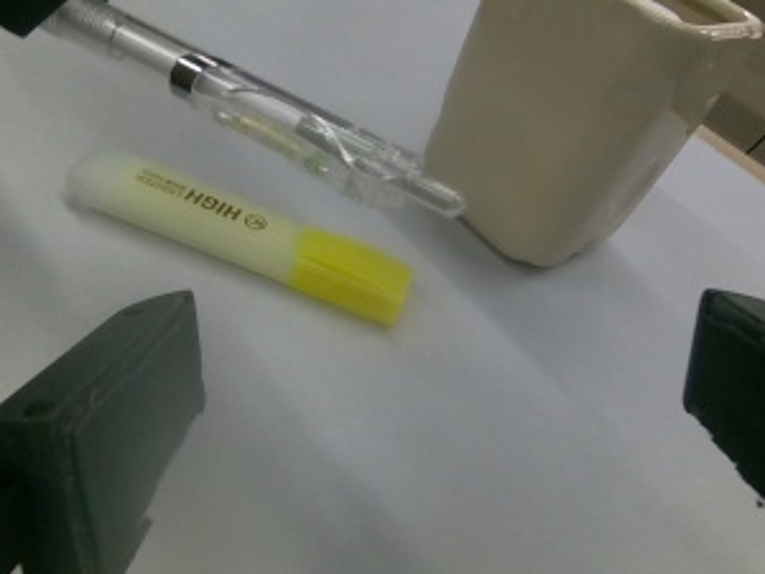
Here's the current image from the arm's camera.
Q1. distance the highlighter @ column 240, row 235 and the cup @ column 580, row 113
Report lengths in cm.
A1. About 11.9 cm

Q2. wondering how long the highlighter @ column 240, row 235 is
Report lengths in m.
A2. About 0.117 m

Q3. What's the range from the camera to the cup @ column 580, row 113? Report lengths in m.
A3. About 0.183 m

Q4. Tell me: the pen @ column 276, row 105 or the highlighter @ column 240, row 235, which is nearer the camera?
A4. The pen

